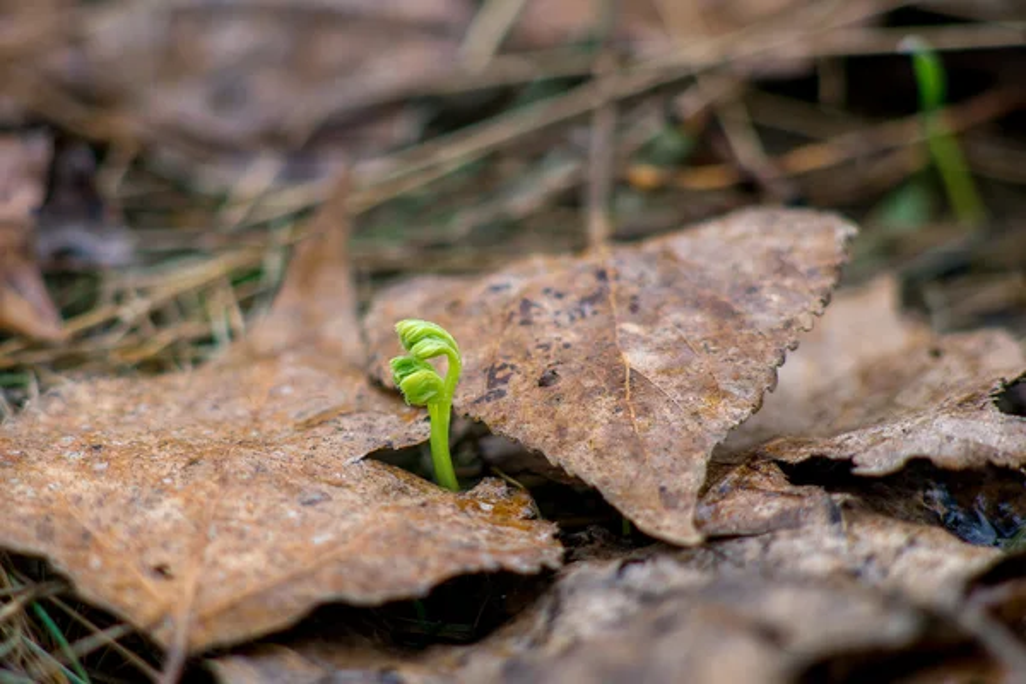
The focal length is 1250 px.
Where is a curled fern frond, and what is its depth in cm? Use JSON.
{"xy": [430, 385], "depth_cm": 13.8}
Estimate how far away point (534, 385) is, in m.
0.143
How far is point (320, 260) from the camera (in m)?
0.192
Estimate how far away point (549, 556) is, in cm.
12.7
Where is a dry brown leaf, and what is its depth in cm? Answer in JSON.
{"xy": [633, 347], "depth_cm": 14.7}
